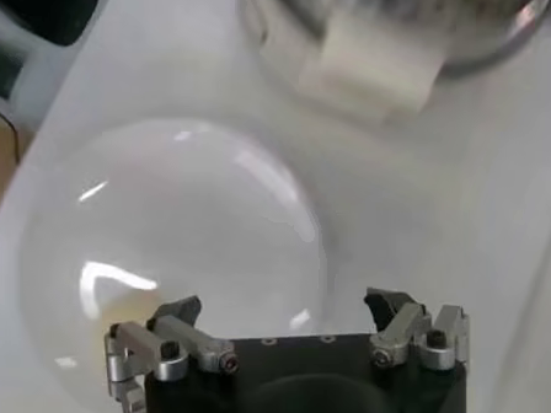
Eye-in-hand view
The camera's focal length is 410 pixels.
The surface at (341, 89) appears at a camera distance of 341 mm.
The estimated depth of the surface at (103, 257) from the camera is 417 mm.
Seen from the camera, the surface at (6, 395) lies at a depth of 399 mm.
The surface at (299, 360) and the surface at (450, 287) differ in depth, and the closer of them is the surface at (299, 360).
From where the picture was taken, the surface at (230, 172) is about 435 mm away.
